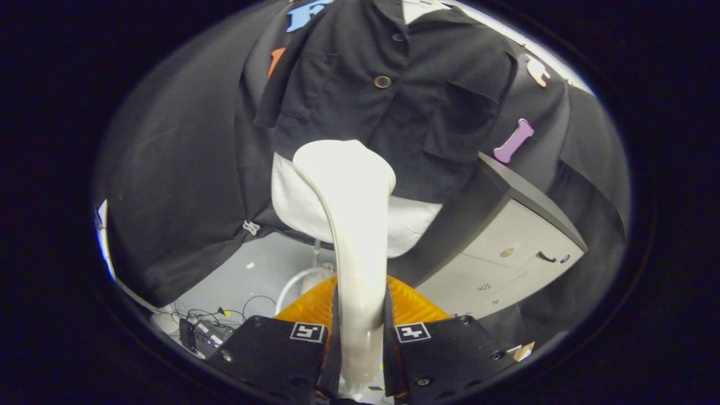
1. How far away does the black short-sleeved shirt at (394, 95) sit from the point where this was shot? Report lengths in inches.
8.0 in.
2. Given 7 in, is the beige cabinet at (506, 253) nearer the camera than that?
No.
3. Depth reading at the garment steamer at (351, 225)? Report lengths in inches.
4.7 in.
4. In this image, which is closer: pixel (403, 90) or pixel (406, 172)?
Pixel (403, 90).
